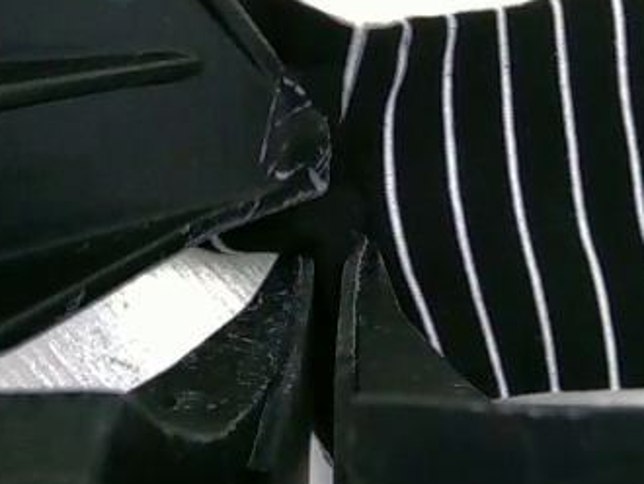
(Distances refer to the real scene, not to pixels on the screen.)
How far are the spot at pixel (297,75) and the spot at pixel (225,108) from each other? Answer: 5.1 cm.
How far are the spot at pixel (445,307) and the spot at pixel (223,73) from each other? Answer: 6.9 cm.
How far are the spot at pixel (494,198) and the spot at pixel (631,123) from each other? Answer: 3.0 cm.
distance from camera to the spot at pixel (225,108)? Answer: 10.8 cm.
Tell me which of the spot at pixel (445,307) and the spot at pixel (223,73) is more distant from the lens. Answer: The spot at pixel (445,307).
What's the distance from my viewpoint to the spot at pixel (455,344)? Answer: 15.1 cm.
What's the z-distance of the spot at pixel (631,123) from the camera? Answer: 14.5 cm.
